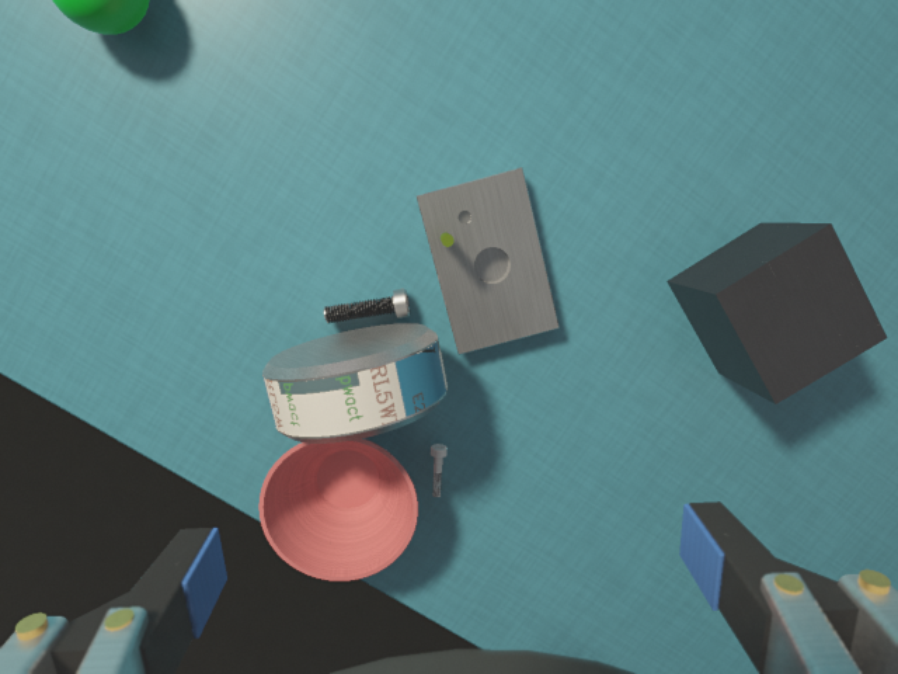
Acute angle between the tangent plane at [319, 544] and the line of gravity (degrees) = 30
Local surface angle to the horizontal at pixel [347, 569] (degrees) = 69
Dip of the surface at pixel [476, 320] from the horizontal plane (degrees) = 0
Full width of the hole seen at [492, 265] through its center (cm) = 1.9
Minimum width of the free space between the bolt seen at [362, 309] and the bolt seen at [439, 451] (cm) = 7.6
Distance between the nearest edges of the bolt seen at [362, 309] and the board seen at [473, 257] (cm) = 1.8
